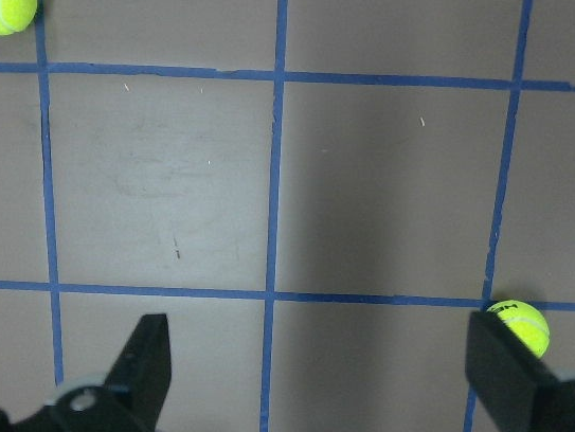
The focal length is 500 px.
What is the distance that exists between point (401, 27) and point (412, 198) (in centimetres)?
17.5

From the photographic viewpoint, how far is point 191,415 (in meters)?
0.59

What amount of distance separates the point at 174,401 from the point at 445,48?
492 millimetres

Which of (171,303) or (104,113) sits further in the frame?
(171,303)

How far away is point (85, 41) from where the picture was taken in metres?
0.49

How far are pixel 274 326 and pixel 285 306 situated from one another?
0.03 meters

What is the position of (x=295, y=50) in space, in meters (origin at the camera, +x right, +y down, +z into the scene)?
(0.008, -0.166, 0.493)

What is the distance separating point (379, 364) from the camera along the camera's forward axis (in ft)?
1.88

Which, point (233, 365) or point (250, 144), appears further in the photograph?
point (233, 365)

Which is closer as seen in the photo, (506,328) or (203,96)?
(506,328)

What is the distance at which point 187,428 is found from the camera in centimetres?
59.3

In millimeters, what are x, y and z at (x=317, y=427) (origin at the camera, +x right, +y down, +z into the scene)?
(35, 250, 593)

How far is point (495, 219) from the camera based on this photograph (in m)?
0.54

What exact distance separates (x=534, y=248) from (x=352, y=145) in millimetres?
230

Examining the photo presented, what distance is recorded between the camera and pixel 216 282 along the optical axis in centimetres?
55.0

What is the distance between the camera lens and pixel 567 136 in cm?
51.4

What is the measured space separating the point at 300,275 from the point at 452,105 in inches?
9.49

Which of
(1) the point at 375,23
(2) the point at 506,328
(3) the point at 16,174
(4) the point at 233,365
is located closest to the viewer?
(2) the point at 506,328

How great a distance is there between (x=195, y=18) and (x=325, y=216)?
0.24 m

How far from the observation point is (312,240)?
53.9 centimetres

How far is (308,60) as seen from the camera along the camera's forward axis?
19.49 inches

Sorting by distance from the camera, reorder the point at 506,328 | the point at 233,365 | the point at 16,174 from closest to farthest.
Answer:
the point at 506,328
the point at 16,174
the point at 233,365

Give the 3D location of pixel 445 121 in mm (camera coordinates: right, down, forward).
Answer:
(163, -98, 510)
